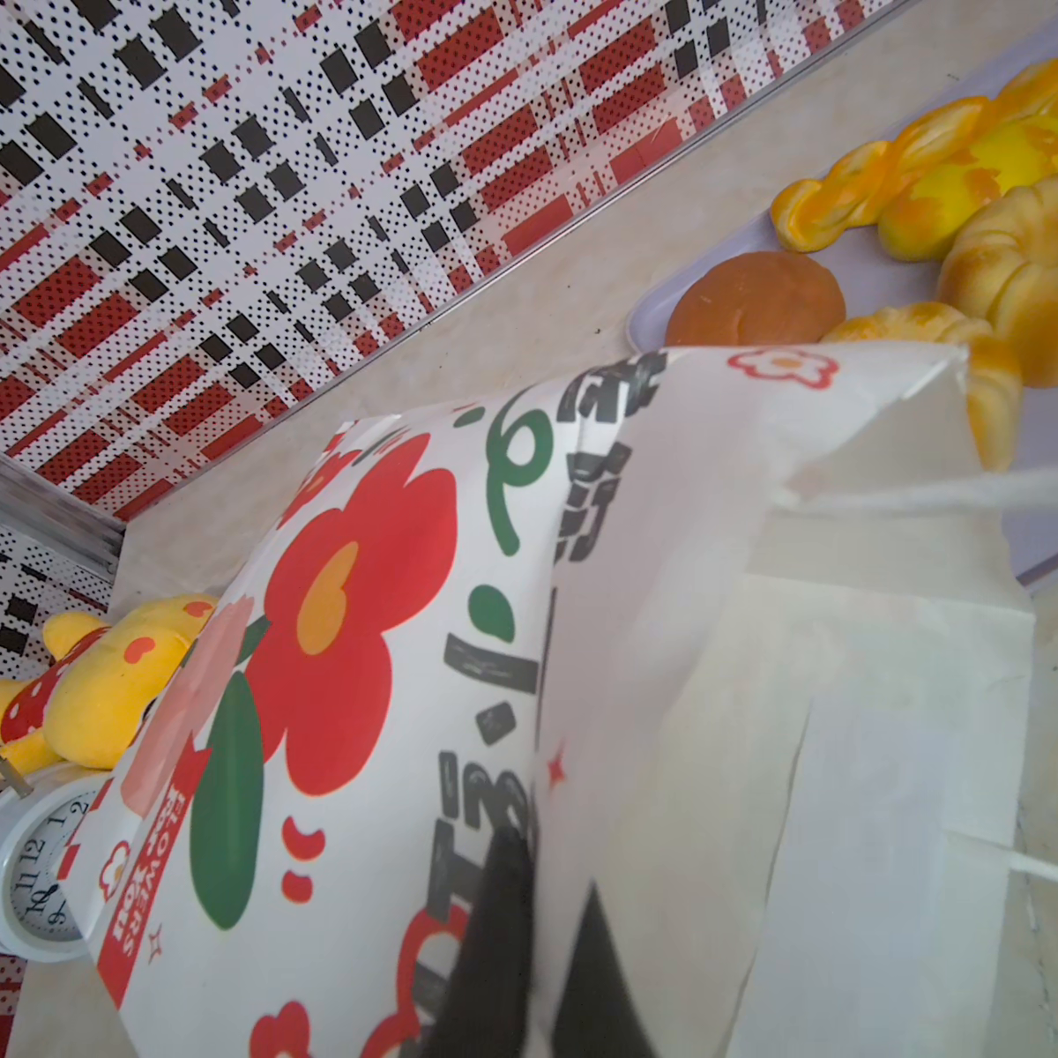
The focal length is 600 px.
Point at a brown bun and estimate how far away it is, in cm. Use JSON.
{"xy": [765, 299], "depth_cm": 30.0}
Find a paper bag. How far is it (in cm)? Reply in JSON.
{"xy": [448, 655], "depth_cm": 11.3}
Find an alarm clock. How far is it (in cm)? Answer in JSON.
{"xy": [19, 920], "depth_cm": 28.2}
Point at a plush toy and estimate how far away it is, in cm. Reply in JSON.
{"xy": [66, 714], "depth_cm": 31.7}
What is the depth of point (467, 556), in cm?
12.0
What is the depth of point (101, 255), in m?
0.465
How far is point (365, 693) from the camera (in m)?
0.121
